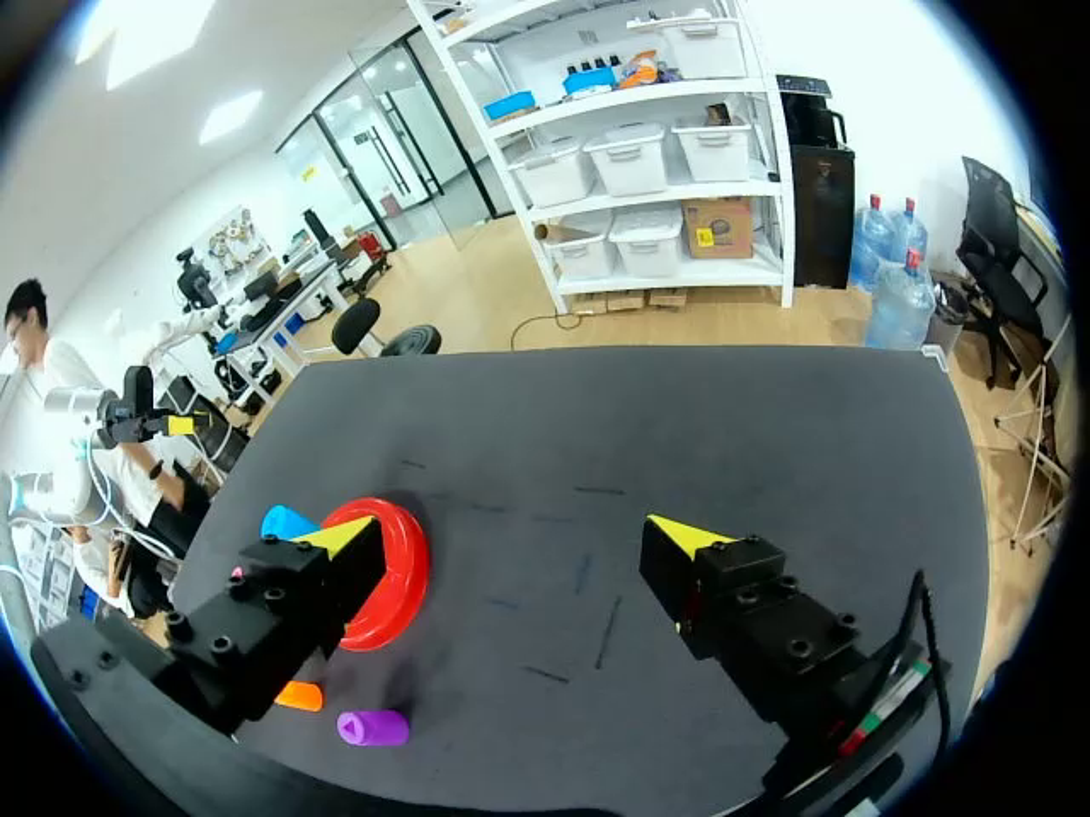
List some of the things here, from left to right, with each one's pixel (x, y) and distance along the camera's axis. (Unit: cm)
1. black office chair: [360, 319], 142.2 cm
2. red plate: [397, 599], 27.0 cm
3. white storage bin: [556, 172], 122.3 cm
4. white storage bin: [581, 257], 152.5 cm
5. cardboard box: [595, 303], 168.5 cm
6. cardboard box: [622, 300], 158.8 cm
7. white storage bin: [627, 159], 105.2 cm
8. white storage bin: [648, 242], 131.6 cm
9. cardboard box: [666, 297], 148.5 cm
10. white metal shelf: [682, 186], 108.6 cm
11. white storage bin: [712, 154], 93.7 cm
12. cardboard box: [714, 228], 125.9 cm
13. white metal shelf: [762, 269], 123.9 cm

